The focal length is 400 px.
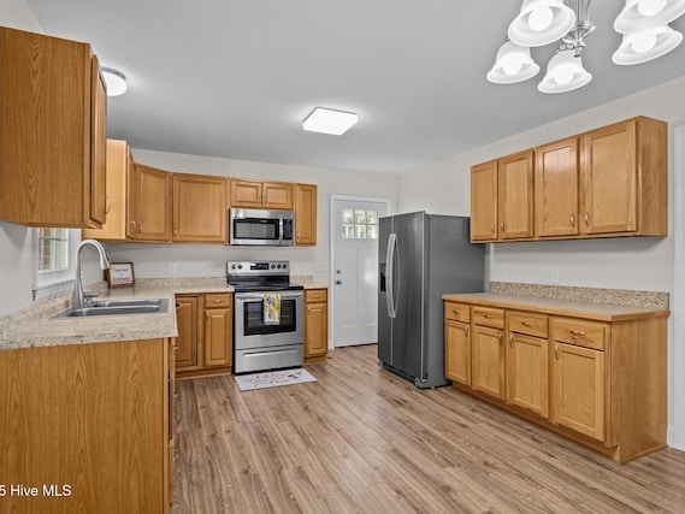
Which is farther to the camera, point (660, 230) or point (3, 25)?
point (660, 230)

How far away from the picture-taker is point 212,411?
3215 millimetres

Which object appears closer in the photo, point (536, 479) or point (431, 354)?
point (536, 479)

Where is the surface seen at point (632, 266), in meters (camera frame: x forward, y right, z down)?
(2.85, 2.06, 0.07)

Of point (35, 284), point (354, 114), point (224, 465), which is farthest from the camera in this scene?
point (354, 114)

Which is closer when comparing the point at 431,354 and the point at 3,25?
the point at 3,25

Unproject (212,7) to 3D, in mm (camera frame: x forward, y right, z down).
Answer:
(1936, -621, -1192)

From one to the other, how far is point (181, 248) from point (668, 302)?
4.46 metres

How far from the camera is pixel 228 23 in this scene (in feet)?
6.79

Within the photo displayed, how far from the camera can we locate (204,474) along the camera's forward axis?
2282mm

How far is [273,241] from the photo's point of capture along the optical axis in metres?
4.66

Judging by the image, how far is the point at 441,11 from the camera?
1936 mm

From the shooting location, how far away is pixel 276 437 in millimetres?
2746

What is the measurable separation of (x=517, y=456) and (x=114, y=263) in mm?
4071

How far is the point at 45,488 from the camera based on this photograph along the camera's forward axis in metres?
1.49

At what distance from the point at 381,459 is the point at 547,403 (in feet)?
4.04

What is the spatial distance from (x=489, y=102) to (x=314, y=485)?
9.37ft

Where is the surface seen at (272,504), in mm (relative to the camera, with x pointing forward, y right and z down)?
(2010, -347, 1232)

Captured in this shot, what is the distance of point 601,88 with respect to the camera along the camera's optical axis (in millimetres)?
2783

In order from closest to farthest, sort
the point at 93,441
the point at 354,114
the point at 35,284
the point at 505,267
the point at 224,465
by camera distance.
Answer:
the point at 93,441
the point at 35,284
the point at 224,465
the point at 354,114
the point at 505,267

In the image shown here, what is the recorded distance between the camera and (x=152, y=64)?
2.51 meters

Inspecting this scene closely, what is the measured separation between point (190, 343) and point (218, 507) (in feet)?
7.45

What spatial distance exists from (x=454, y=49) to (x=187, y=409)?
3.19 metres
